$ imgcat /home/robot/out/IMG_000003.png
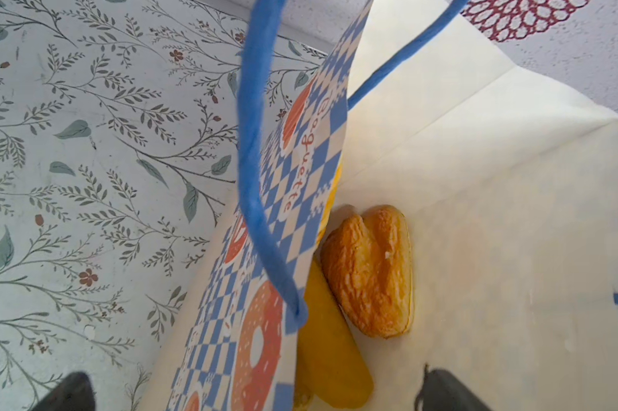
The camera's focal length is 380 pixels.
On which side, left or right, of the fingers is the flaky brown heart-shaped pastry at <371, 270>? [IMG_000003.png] Right
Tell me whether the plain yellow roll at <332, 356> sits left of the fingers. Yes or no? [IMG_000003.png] No
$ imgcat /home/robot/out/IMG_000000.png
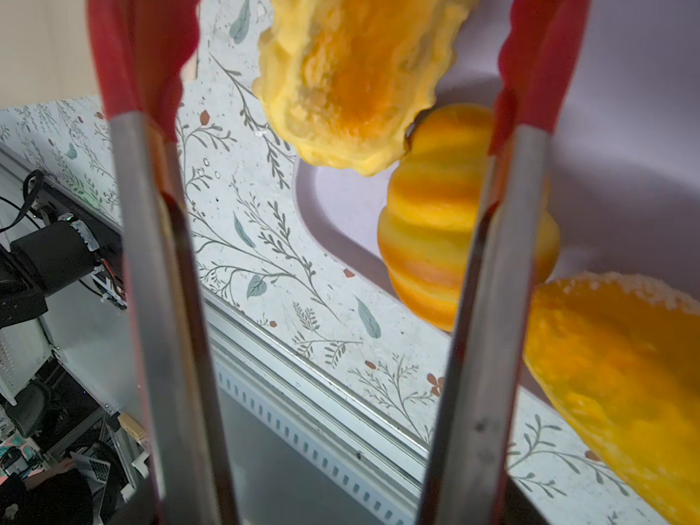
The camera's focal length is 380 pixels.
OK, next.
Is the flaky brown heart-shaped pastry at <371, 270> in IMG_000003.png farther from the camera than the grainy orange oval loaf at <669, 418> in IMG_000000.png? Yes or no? Yes
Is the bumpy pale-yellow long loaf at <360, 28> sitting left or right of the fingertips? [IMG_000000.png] Right
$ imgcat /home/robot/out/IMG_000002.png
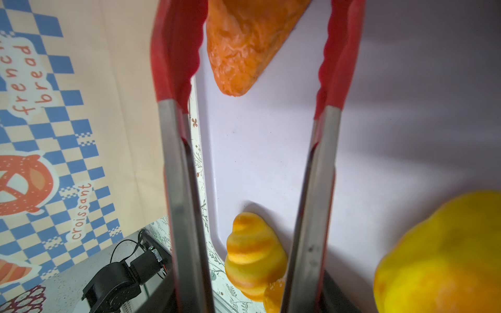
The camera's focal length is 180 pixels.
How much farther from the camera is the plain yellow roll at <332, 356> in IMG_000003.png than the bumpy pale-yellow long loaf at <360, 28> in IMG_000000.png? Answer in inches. 7.3 inches
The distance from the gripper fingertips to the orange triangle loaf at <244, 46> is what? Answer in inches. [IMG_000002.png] 4.7 inches
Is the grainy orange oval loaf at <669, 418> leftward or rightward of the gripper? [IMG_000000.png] Right
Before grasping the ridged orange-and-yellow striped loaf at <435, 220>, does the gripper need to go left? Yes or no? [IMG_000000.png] No
